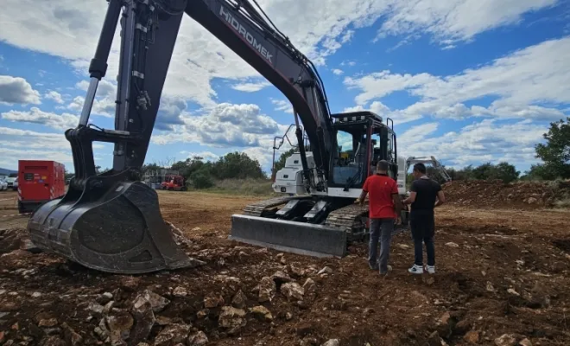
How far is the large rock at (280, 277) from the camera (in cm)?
472.3
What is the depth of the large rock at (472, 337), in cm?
364.6
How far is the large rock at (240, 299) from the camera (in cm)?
392.3
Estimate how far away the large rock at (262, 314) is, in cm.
382.0
